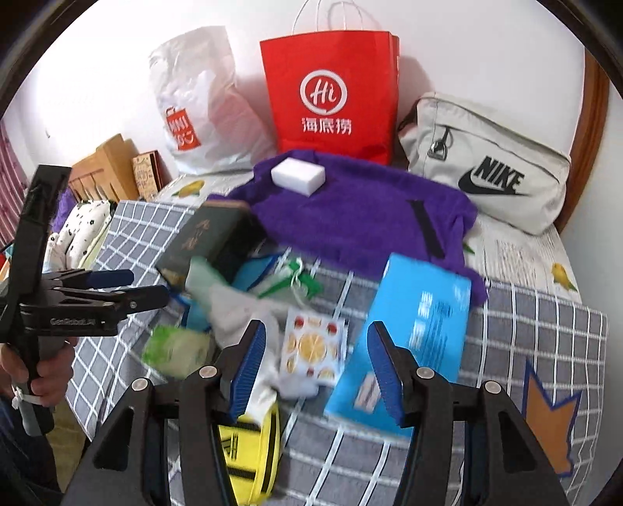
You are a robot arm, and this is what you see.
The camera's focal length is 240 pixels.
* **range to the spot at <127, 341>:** 9 inches
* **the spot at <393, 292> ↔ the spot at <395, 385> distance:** 5 inches
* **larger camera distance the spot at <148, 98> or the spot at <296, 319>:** the spot at <148, 98>
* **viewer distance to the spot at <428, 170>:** 14 inches
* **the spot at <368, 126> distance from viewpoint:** 14 inches
